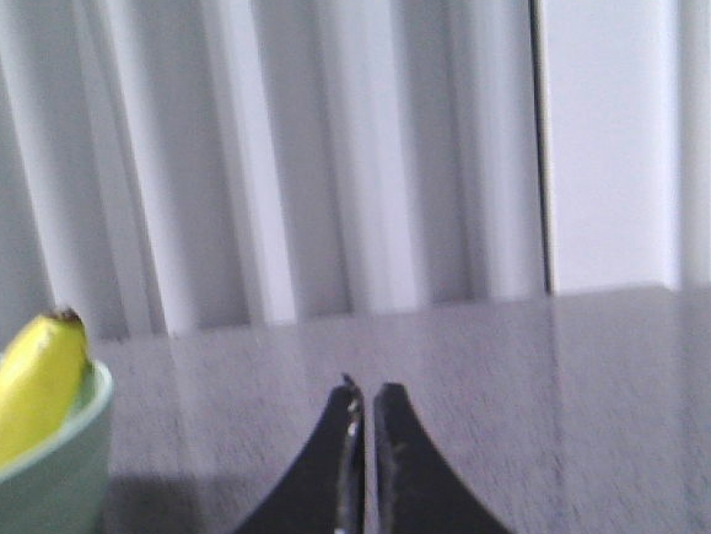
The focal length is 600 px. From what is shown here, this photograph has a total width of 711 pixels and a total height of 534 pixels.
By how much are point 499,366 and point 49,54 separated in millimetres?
574

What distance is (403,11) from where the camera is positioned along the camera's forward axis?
2.084 ft

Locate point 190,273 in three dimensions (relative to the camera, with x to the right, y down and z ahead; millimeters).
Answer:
(-193, 7, 707)

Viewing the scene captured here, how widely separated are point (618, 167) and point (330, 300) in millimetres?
354

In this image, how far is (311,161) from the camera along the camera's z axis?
0.69 meters

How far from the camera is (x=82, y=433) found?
9.44 inches

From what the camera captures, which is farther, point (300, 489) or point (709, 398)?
point (709, 398)

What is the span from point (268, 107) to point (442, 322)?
0.30 m

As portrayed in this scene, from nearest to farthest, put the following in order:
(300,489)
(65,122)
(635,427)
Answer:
1. (300,489)
2. (635,427)
3. (65,122)

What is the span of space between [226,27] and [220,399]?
0.39 m

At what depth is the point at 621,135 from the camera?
2.122ft

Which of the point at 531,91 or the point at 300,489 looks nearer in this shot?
the point at 300,489

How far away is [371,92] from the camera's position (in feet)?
2.16

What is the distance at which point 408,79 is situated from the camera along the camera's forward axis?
65.0 centimetres

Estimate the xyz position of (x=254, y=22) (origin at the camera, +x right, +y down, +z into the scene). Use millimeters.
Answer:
(-107, -260, 642)

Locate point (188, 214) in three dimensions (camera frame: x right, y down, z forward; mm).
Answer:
(-192, -61, 694)

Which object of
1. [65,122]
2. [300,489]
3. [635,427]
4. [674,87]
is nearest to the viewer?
[300,489]

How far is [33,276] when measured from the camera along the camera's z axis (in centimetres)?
71.9

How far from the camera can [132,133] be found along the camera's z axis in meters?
0.67

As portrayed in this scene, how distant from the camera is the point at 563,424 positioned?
1.282ft

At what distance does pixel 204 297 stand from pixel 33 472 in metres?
0.51

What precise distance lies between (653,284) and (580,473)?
0.41m

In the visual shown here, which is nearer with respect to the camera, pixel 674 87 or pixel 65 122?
pixel 674 87
